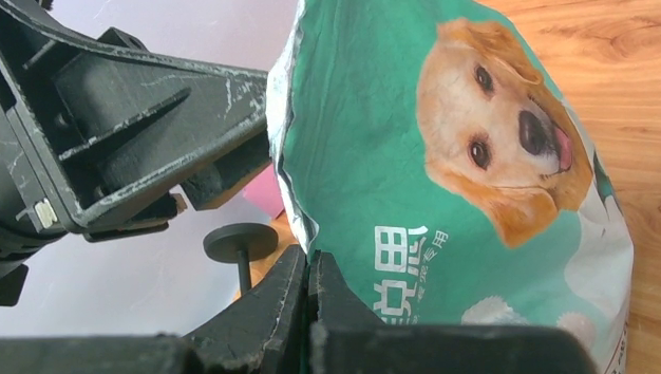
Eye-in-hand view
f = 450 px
(1) Of the two, point (265, 319) and point (658, 258), which one is farther back?
Solution: point (658, 258)
(2) From this vantage point, how far off is point (460, 22)?
Solution: 224 mm
(3) Is the distance from the camera to point (238, 238) smaller than the distance from the camera to point (295, 317)? (Y/N)
Solution: N
(4) Is point (550, 35) farther from the camera than point (610, 172), or is it the other way around?
Solution: point (550, 35)
(5) Based on this photo, what's the distance between point (295, 317) and point (550, 35)?
Solution: 571 mm
(6) how far between point (658, 258) and point (460, 22)
Solution: 293 mm
